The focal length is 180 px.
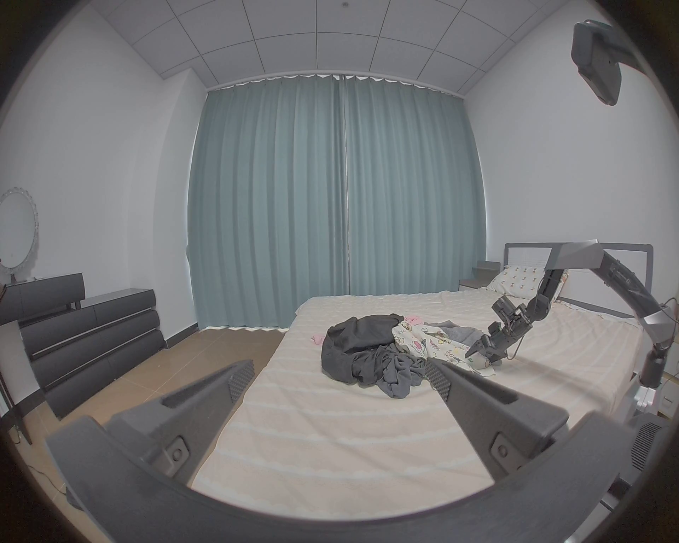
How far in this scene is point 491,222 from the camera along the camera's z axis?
168.1 cm

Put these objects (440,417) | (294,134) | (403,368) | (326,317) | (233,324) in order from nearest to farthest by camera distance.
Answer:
1. (440,417)
2. (403,368)
3. (326,317)
4. (294,134)
5. (233,324)

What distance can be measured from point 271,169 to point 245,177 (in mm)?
281

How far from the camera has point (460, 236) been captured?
1799mm

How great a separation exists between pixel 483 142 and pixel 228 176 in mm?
2894

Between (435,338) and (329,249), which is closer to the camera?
(435,338)

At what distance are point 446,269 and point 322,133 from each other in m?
1.932

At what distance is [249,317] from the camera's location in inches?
69.99

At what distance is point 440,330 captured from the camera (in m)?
0.610

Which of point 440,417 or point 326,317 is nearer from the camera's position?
point 440,417

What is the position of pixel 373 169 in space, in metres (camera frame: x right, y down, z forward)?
(0.356, -1.013, 1.660)

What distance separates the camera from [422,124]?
1625 mm

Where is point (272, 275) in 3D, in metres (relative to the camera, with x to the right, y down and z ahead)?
(-0.641, 0.046, 1.746)

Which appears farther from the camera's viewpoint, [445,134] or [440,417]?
[445,134]

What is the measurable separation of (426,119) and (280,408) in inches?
106.25

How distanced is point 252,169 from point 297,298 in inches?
54.14

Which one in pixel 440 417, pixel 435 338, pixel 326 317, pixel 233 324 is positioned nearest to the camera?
pixel 440 417

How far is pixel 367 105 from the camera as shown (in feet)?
5.137

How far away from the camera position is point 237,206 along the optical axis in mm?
1618

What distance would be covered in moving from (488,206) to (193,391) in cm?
255.1

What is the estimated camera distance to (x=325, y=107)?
1539 millimetres

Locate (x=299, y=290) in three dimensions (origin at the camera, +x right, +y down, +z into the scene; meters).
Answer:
(-0.375, 0.186, 1.751)

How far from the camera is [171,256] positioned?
1364 mm
